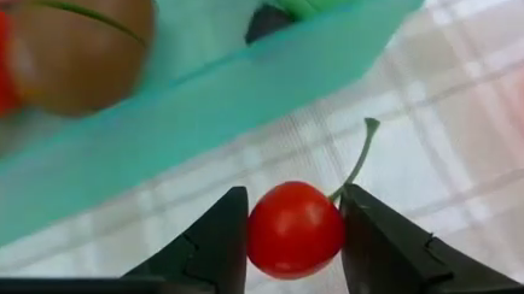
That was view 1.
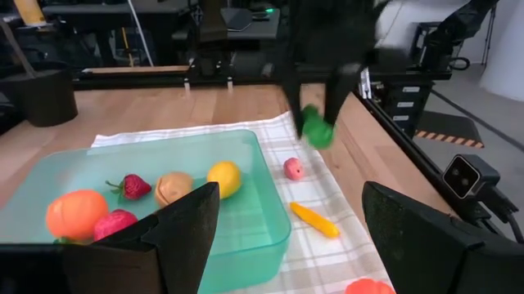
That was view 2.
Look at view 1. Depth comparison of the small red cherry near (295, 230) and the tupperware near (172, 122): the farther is the tupperware.
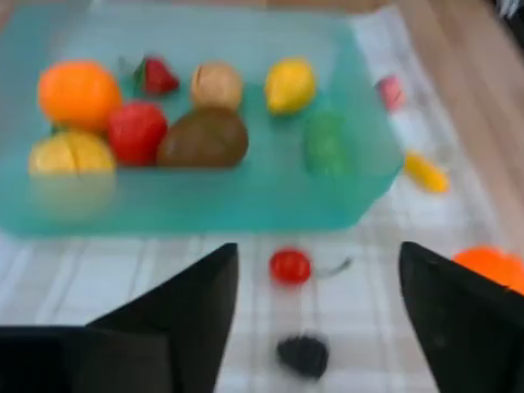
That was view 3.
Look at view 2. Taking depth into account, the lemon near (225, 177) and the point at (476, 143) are 2.312 m apart.
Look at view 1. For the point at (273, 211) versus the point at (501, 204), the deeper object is the point at (501, 204).
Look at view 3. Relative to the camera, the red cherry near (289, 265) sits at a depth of 0.207 m.
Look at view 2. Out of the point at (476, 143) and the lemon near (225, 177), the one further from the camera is the point at (476, 143).
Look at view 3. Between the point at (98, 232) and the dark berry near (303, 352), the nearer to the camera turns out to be the dark berry near (303, 352).
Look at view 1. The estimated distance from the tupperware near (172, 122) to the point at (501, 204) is 0.121 m.
